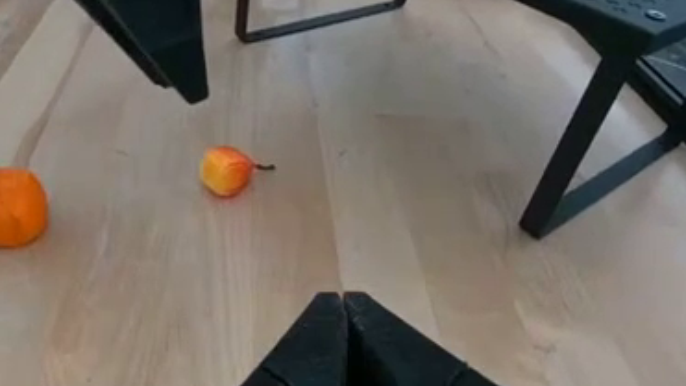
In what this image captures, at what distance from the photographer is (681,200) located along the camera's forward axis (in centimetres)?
44.1

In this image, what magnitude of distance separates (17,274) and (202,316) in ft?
0.32

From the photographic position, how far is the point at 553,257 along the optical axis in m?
0.37

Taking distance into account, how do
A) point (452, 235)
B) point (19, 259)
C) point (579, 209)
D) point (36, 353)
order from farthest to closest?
point (579, 209) > point (452, 235) > point (19, 259) > point (36, 353)

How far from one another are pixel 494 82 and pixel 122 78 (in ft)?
1.04

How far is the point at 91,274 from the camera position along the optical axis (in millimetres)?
292

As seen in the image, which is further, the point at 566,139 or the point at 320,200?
the point at 320,200

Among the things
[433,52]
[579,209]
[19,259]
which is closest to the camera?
[19,259]

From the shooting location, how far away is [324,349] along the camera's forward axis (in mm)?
79

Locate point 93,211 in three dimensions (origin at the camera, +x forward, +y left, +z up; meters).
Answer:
(0.328, 0.143, -0.010)

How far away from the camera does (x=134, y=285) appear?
0.29 metres

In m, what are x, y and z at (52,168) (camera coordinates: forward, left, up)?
(0.351, 0.178, 0.015)

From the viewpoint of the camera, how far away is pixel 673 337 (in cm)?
33.4

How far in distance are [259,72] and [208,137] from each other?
0.11 m

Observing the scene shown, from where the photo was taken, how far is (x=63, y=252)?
0.30 m

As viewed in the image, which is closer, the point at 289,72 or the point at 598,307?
the point at 598,307

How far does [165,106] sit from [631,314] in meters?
0.33

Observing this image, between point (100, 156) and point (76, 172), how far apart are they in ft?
0.07

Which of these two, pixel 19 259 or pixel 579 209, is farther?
pixel 579 209

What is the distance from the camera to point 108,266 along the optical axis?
0.30 m

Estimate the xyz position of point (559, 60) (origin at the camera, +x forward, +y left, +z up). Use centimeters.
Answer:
(60.7, -20.7, 12.8)

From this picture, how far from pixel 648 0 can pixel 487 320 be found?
0.19m

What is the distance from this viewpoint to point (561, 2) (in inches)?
12.49
